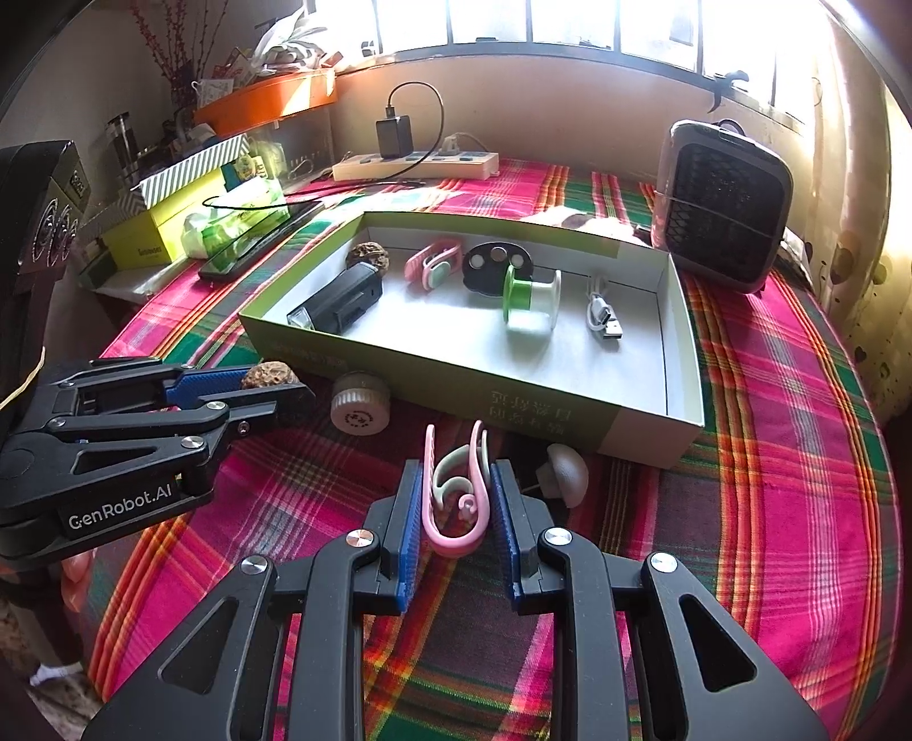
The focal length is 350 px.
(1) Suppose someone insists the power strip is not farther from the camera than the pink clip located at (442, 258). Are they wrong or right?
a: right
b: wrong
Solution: b
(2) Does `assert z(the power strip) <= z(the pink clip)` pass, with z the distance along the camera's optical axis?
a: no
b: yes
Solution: a
